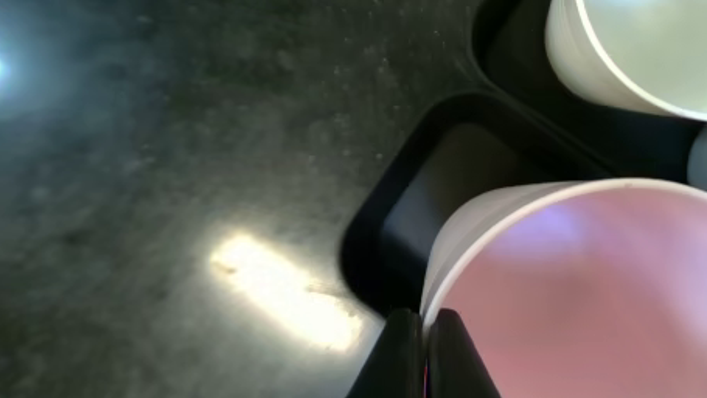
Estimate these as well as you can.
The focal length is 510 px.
What's the depth of the black tray located at (417, 179) in this frame? Roughly is fine. Answer in a sentence. -> In this image, the depth of the black tray located at (417, 179) is roughly 209 mm.
Is point (218, 52) out past 100 mm from the camera? Reply YES or NO. -> YES
Point (64, 356) — depth? Roughly is fine. Answer in a sentence. -> Point (64, 356) has a depth from the camera of 236 mm.
So how far away from us is point (179, 246) in this picture? Roughly is fine. Answer in a sentence. -> The picture puts point (179, 246) at a depth of 226 mm.
Would you say point (90, 319) sits under 500 mm away from the camera? Reply YES or NO. -> YES
How far is point (86, 30) from me, looking through this camera? Roughly is fine. Answer in a sentence. -> The estimated depth of point (86, 30) from the camera is 224 mm.
